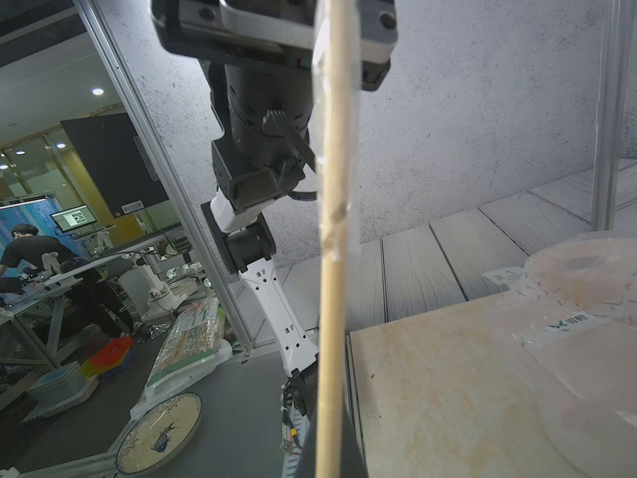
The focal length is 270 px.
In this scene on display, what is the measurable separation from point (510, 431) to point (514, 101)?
61.1 centimetres

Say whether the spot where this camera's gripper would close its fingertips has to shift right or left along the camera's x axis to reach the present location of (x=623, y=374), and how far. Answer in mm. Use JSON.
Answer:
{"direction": "right", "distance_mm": 276}

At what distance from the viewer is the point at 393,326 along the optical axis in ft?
2.227

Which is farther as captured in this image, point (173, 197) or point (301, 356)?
point (173, 197)

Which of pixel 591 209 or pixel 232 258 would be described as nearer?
pixel 232 258

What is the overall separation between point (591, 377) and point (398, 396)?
0.320 meters

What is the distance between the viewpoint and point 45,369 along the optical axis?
6.856 ft

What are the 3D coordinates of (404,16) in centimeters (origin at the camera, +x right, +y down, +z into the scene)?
(17.7, -41.8, 55.8)

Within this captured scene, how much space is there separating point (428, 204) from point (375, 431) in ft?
1.578

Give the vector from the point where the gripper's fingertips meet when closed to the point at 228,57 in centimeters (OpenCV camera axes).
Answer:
(-4.5, -13.1, 3.4)

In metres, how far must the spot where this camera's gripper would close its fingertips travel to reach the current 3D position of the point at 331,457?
0.029

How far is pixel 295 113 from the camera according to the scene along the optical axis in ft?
0.599

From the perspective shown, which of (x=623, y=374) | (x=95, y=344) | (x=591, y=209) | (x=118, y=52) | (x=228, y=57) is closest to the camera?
(x=228, y=57)

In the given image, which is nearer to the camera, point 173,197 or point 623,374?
point 623,374

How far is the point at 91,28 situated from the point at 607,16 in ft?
3.331

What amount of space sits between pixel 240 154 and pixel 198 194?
47.2 centimetres

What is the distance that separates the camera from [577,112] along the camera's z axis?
0.588m

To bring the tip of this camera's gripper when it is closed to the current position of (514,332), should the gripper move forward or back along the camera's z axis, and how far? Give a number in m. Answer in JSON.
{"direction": "forward", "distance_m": 0.207}

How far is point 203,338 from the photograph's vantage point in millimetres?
719

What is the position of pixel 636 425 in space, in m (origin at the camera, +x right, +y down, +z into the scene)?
(0.297, 0.161, 0.225)

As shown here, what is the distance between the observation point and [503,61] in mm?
568

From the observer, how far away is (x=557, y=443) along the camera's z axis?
1.103 feet

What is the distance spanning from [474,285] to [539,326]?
1.600ft

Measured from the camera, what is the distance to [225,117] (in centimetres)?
23.7

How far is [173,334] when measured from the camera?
2.542 ft

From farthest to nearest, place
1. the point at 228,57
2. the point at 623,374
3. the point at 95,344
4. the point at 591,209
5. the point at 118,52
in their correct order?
the point at 95,344 → the point at 591,209 → the point at 118,52 → the point at 623,374 → the point at 228,57

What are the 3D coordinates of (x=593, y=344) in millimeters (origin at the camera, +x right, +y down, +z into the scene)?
(263, 94, 237)
